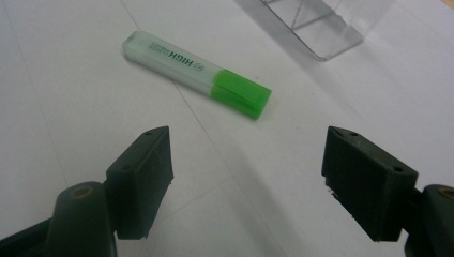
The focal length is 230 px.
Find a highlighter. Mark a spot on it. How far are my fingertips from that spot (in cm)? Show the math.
Where the fingertips would meet: at (245, 141), depth ~ 11.2 cm
Highlighter: at (195, 73), depth ~ 17.2 cm
Ahead = object depth - fingertip depth = 17.2 - 11.2 = 6.0 cm
Right of the fingertips ~ -3.2 cm
Down from the fingertips ~ -4.7 cm
Distance = sqrt(ahead**2 + right**2 + down**2) = sqrt(6.0**2 + (-3.2)**2 + (-4.7)**2) = 8.3 cm
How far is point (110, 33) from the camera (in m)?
0.201
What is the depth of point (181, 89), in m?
0.180
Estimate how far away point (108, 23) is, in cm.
20.6
